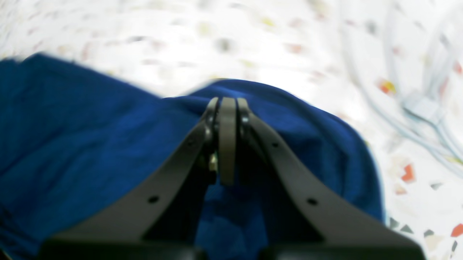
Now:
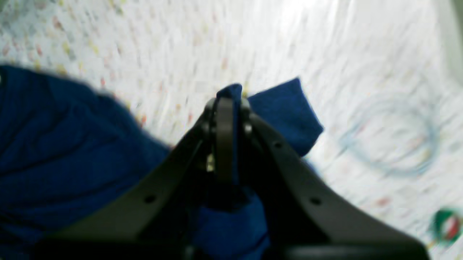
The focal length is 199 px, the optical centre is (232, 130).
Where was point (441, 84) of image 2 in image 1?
out of view
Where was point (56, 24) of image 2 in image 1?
out of view
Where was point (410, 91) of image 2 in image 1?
out of view
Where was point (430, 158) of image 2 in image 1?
out of view
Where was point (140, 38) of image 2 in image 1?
out of view
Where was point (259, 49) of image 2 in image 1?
out of view
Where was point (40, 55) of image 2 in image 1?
out of view
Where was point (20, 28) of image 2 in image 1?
out of view
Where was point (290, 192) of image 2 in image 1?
on the gripper
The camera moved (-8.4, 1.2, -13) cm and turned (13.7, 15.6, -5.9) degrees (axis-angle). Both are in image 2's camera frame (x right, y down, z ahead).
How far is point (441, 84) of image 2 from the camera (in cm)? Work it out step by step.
In image 1: out of view, so can't triangulate
Depth by eye ≈ 31.8 cm
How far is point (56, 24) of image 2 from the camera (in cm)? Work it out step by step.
In image 1: out of view, so can't triangulate
Depth by eye ≈ 34.0 cm
